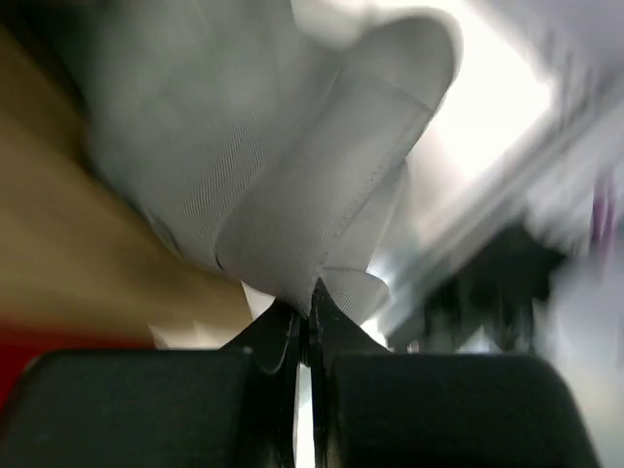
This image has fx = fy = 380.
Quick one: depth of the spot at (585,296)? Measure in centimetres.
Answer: 36.7cm from the camera.
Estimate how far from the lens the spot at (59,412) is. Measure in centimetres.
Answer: Approximately 3.0cm.
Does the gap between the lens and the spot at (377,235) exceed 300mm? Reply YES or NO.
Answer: YES.
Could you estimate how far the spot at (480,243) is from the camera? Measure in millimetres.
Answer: The camera is 370mm from the spot at (480,243).
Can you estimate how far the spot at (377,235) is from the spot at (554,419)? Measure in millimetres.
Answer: About 333mm.
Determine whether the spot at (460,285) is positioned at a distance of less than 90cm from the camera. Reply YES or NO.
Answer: YES.
